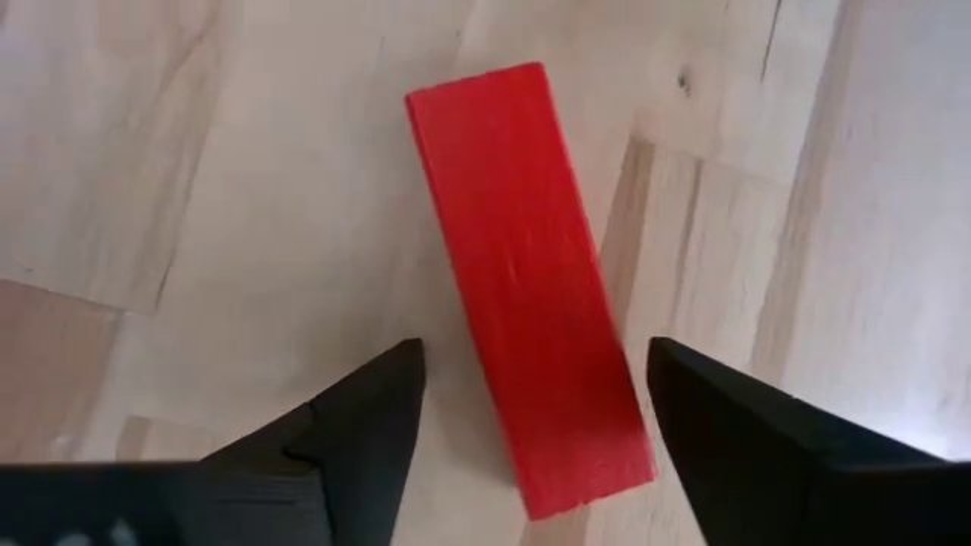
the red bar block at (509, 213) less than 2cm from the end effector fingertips Nope
